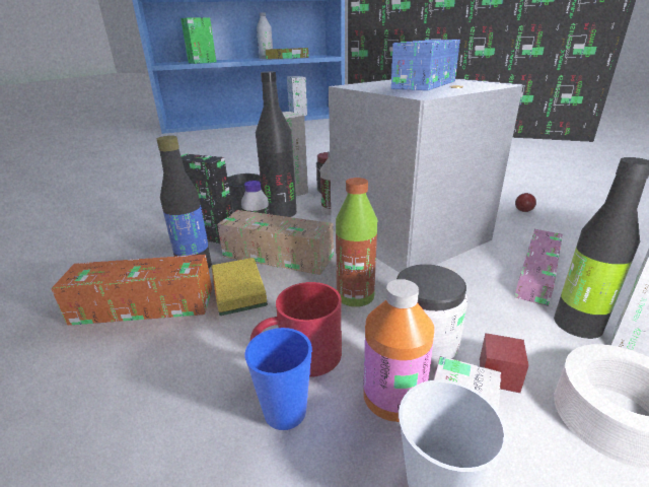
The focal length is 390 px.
<question>Looking at this photo, is the mug at (317,330) or the box at (278,240) farther from where the picture was taken?</question>
<answer>the box</answer>
<question>What is the Euclidean distance between the box at (278,240) and the bottle at (181,204)?</question>
<answer>167 millimetres</answer>
<question>From where this photo was taken, how far away is point (644,203)?</question>
<answer>898 millimetres</answer>
<question>Depth-wise, the bottle at (181,204) or point (587,348): which comes first?</question>
<answer>point (587,348)</answer>
<question>please estimate depth for point (616,374)</question>
<answer>432 millimetres</answer>
